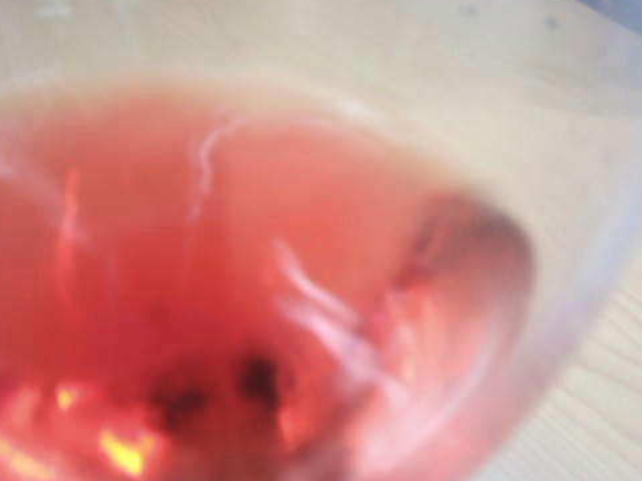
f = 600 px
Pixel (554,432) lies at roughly 21.4 cm from the camera.
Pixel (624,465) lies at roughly 20.5 cm from the camera.
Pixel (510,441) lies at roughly 21.0 cm from the camera.
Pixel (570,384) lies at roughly 23.3 cm from the camera.
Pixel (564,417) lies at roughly 22.0 cm from the camera.
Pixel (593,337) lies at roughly 25.6 cm from the camera.
